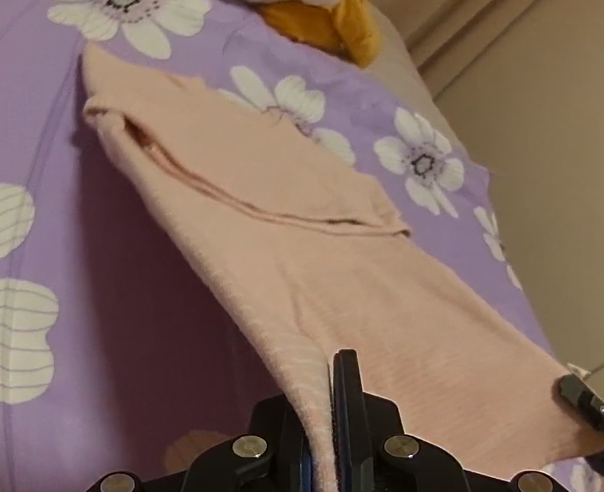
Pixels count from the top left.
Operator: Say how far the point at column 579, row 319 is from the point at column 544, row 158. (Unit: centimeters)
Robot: 53.9 centimeters
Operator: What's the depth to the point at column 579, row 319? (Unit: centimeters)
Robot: 98.8 centimeters
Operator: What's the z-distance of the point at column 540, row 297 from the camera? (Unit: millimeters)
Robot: 1104 millimeters
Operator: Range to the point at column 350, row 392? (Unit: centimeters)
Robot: 10.5 centimeters
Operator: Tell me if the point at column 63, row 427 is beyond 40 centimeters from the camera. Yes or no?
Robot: no
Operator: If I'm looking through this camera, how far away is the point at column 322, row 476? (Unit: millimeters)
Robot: 80 millimeters
